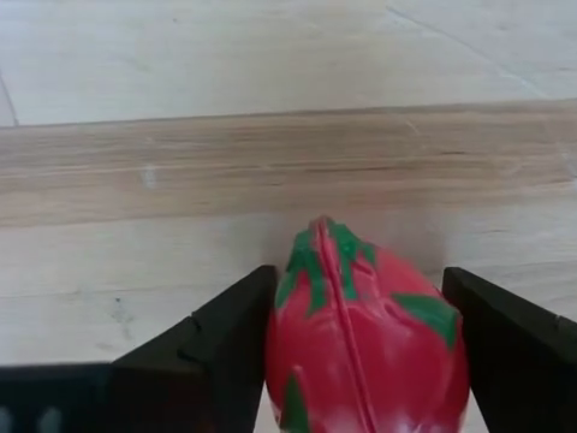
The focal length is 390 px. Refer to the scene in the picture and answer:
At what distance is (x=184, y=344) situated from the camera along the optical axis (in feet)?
0.21

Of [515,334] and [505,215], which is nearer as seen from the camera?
[515,334]

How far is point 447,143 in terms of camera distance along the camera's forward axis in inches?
3.72

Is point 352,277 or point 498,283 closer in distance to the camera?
point 352,277

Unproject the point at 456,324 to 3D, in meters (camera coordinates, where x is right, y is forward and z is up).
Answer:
(0.035, 0.078, -0.023)

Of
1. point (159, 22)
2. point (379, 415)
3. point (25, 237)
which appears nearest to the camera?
point (379, 415)

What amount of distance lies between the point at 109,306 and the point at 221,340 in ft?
0.21

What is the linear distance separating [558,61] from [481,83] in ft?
0.06

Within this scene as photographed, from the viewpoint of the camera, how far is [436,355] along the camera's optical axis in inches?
2.81

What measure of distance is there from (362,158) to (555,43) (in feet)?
0.17

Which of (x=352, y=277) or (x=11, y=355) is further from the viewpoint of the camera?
(x=11, y=355)

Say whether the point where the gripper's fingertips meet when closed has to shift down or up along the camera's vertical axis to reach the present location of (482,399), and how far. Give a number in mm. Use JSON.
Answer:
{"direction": "down", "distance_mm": 20}

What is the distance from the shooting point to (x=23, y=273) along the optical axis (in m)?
0.11

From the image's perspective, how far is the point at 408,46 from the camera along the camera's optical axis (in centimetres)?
8.7

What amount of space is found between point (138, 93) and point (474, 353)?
97 millimetres

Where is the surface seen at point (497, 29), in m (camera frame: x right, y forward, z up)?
(0.048, 0.084, 0.043)

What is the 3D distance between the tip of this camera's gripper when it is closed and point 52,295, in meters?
0.09

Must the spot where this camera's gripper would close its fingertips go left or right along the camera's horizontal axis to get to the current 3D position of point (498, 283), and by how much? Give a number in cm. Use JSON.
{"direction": "right", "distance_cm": 4.0}

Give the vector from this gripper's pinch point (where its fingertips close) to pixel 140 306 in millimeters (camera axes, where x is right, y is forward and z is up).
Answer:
(-64, 8, -5)

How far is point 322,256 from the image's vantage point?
8.3cm

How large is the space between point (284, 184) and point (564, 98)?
7.3cm

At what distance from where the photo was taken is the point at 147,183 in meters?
0.10

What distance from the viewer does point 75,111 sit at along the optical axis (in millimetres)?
95

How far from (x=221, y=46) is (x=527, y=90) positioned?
73 millimetres

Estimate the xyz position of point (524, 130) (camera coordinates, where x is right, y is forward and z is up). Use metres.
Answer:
(0.060, 0.093, 0.022)

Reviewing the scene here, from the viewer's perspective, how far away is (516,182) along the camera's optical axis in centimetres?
9.8

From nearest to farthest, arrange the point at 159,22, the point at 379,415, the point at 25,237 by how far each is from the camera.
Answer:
1. the point at 379,415
2. the point at 159,22
3. the point at 25,237
